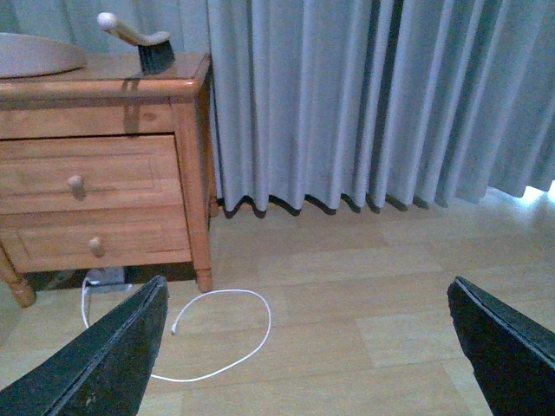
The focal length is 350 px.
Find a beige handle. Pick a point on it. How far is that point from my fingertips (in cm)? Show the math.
Where the fingertips would meet: at (304, 289), depth ~ 10.0 cm
Beige handle: at (75, 184), depth ~ 65.1 cm
Forward = object depth - fingertip depth = 65.1 - 10.0 = 55.1 cm
Right of the fingertips ~ -39.0 cm
Down from the fingertips ~ -7.6 cm
Total distance = sqrt(forward**2 + right**2 + down**2) = sqrt(55.1**2 + (-39.0)**2 + (-7.6)**2) = 67.9 cm
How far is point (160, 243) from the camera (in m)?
0.75
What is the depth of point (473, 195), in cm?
116.5
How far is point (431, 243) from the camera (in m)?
1.07
